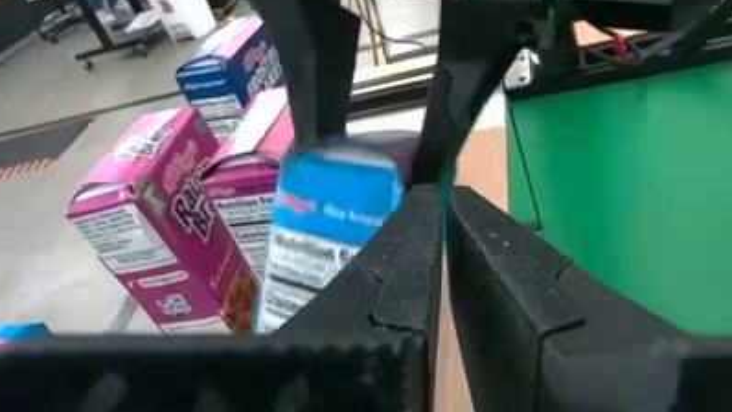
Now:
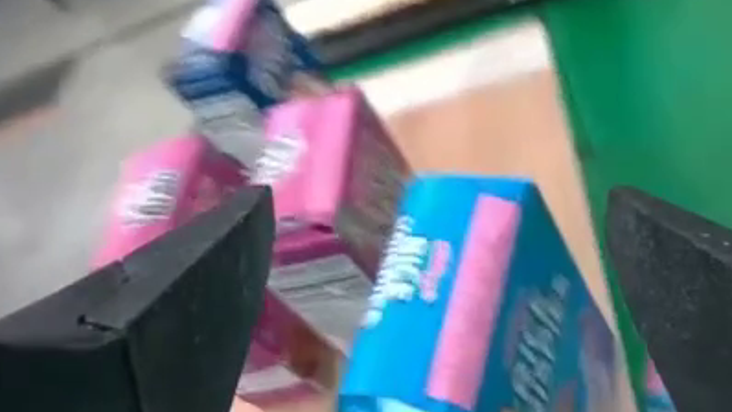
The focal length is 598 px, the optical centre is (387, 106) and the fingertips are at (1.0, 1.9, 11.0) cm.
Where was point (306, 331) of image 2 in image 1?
[247, 275]
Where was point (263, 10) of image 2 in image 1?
[266, 37]
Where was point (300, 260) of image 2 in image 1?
[253, 191]
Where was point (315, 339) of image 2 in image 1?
[252, 282]
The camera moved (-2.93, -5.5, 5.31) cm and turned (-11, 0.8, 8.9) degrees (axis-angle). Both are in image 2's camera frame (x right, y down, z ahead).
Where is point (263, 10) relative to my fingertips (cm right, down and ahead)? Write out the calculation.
Match in image 1: (266, 37)
Lens distortion: small
Without the rotation = (266, 37) rotated by (11, -0.8, -8.9) degrees = (234, -62)
Disparity in y = -62 - 10 = -72 px
Pixels from centre = -62 - 106 = -168 px
Depth = (focal length * move down - pixels from centre * move ahead) / disparity = (598 * (-5.5) - (-168) * 5.31) / (-72) = (-3289 - (-892.08)) / (-72) = -2396.92 / (-72) = 33.3 cm
Right of the camera = (x - centre x) * depth / focal length = (263 - 387) * 33.3 / 598 = -6.9 cm
Down from the camera = (y - centre y) * depth / focal length = (10 - 106) * 33.3 / 598 = -5.3 cm
From the fingertips = (right, down, depth) - fingertips = (-6.9, -5.3, 33.3) - (1.0, 1.9, 11.0) = (-7.9, -7.2, 22.3) cm
Would closing now pinch that exact spot? no
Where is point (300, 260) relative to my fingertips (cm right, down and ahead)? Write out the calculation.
Match in image 1: (253, 191)
Lens distortion: small
Without the rotation = (253, 191) rotated by (11, -0.8, -8.9) degrees = (252, 96)
Disparity in y = 96 - 260 = -164 px
Pixels from centre = 96 - 106 = -10 px
Depth = (focal length * move down - pixels from centre * move ahead) / disparity = (598 * (-5.5) - (-10) * 5.31) / (-164) = (-3289 - (-53.1)) / (-164) = -3235.9 / (-164) = 19.7 cm
Right of the camera = (x - centre x) * depth / focal length = (300 - 387) * 19.7 / 598 = -2.9 cm
Down from the camera = (y - centre y) * depth / focal length = (260 - 106) * 19.7 / 598 = 5.1 cm
From the fingertips = (right, down, depth) - fingertips = (-2.9, 5.1, 19.7) - (1.0, 1.9, 11.0) = (-3.9, 3.2, 8.7) cm
Would closing now pinch that exact spot? no
